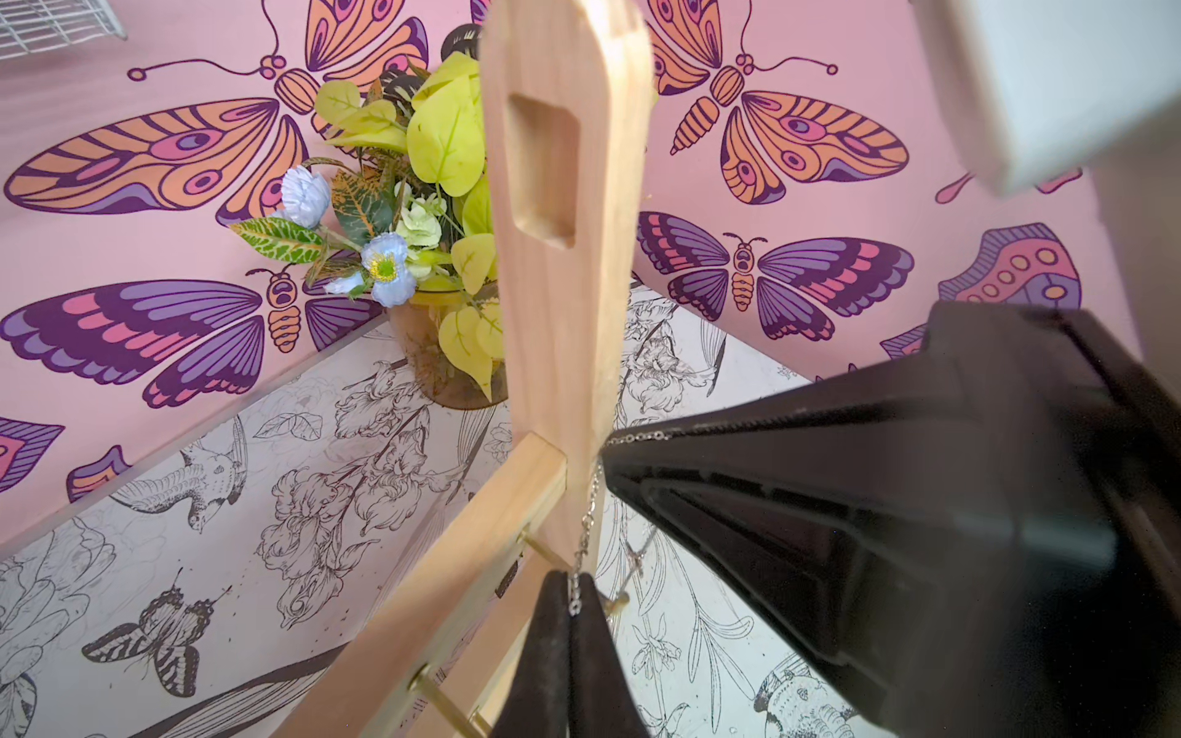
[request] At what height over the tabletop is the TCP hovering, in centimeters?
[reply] ~27.6 cm
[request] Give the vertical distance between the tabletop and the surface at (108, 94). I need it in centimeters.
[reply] ~26.0 cm
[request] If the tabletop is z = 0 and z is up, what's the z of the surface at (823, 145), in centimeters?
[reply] ~21.7 cm
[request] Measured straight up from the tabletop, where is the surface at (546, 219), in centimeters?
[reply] ~33.8 cm
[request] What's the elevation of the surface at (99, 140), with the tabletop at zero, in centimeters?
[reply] ~23.6 cm
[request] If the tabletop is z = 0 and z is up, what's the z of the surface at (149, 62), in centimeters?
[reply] ~27.3 cm
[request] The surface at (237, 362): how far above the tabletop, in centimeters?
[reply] ~2.2 cm
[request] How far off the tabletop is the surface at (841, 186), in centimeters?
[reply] ~19.0 cm
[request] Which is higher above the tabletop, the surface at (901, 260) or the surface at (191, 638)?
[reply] The surface at (901, 260)
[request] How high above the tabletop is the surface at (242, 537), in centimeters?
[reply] ~0.0 cm
